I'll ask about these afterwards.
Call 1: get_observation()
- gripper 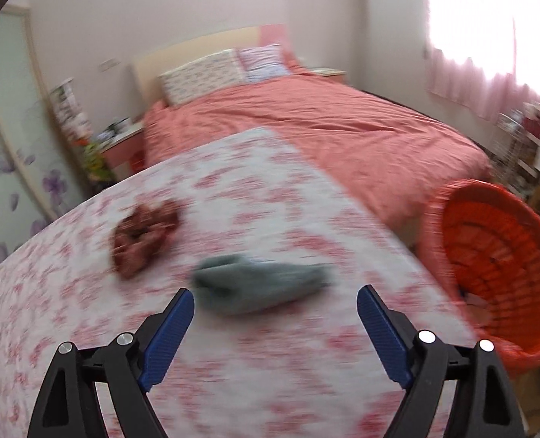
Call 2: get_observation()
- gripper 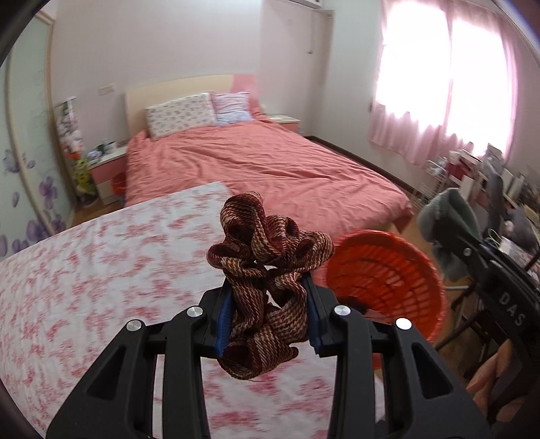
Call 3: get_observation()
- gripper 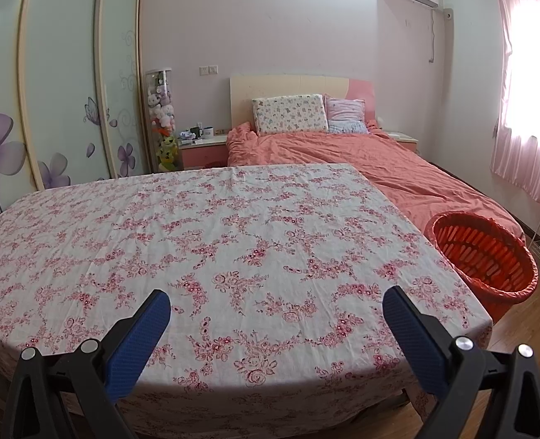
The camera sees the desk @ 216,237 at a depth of 39.9 cm.
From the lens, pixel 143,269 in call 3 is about 33.0 cm away.
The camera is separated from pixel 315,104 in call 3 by 218.9 cm.
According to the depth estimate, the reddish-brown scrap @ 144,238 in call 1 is 22.0 cm from the camera.
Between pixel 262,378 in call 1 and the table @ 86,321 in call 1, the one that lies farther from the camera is the table @ 86,321 in call 1.
